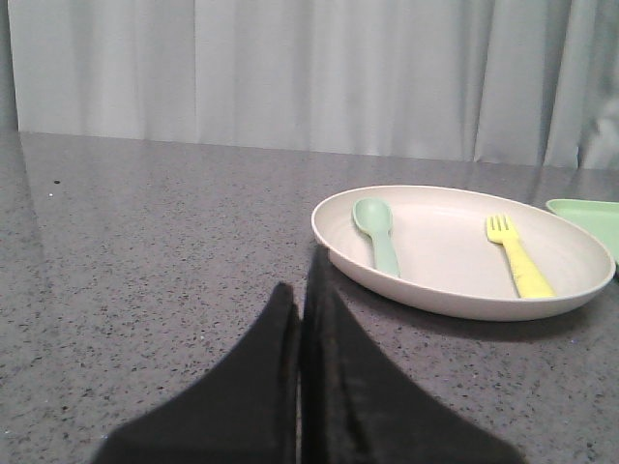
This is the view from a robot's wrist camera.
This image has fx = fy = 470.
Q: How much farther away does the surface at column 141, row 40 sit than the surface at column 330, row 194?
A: 6.3 in
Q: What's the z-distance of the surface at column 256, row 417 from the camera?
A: 2.5 in
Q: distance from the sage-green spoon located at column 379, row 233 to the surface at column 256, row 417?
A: 13.8 in
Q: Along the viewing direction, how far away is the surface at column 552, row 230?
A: 16.4 in
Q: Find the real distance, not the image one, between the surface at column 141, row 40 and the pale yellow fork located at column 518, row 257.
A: 24.0 in
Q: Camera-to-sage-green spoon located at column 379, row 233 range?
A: 16.1 in
